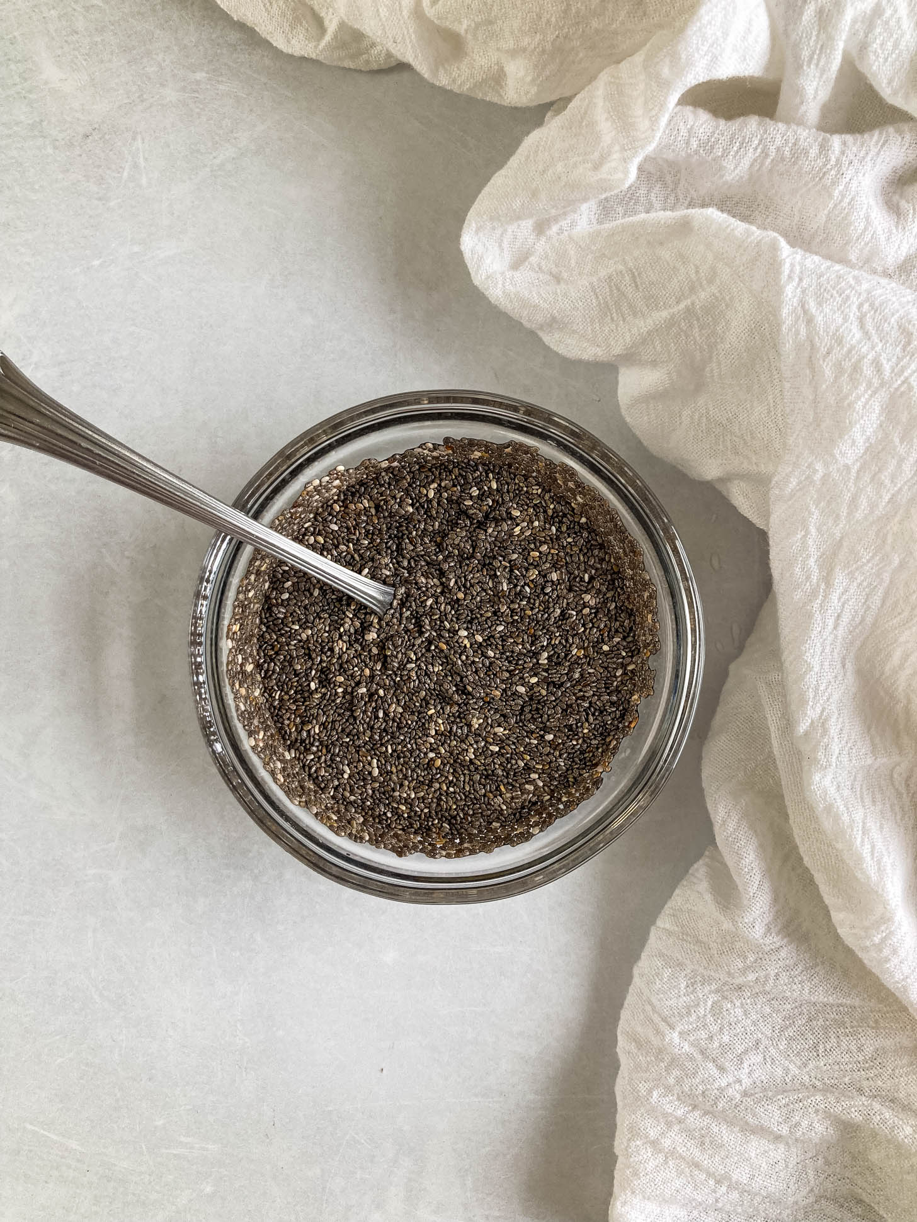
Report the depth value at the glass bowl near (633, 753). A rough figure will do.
28 cm
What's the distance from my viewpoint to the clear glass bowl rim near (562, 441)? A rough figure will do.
27 cm
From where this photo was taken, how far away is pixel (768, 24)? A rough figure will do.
25 cm
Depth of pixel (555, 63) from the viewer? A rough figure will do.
27 cm
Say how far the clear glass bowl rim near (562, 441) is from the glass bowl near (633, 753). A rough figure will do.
7 cm
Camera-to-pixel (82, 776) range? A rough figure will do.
28 cm
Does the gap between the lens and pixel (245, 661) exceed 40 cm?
no
